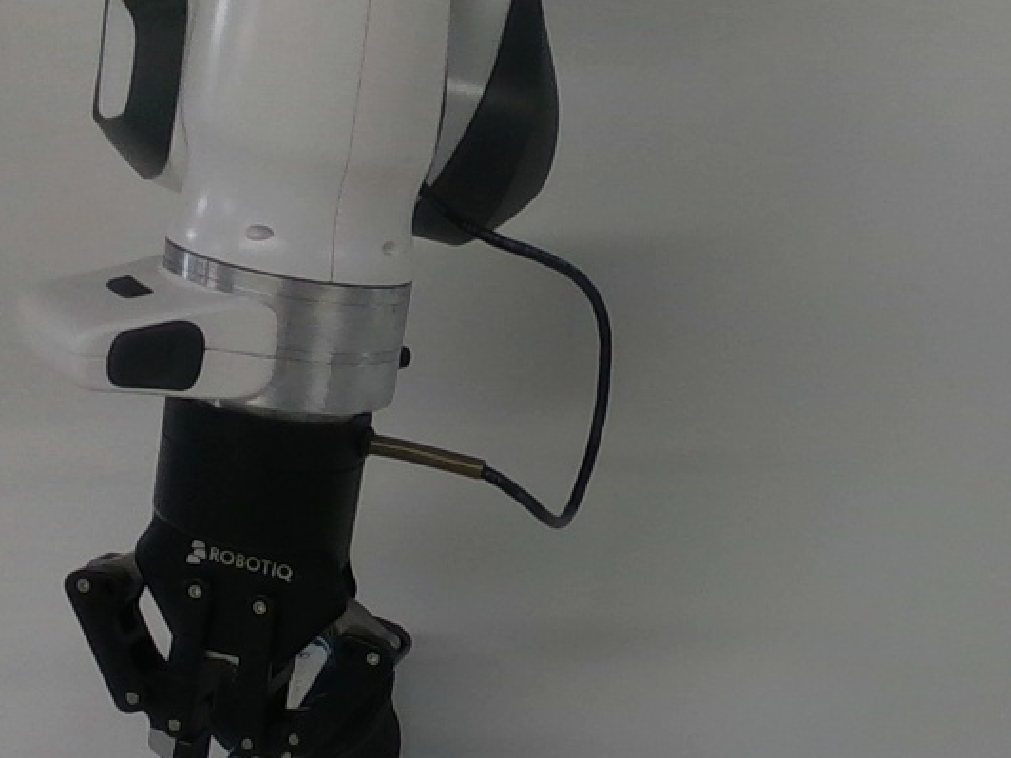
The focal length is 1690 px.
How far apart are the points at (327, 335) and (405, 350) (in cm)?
6.9
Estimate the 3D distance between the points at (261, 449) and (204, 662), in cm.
10.5
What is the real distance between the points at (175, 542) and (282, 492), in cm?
6.0
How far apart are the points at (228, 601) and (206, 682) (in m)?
0.049
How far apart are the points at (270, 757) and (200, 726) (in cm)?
3.3
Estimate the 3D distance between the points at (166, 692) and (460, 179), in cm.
23.2
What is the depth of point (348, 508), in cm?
62.2
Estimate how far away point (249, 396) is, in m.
0.591
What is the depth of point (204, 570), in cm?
63.3
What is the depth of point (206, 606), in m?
0.629
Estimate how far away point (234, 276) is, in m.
0.568
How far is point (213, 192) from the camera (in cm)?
57.0
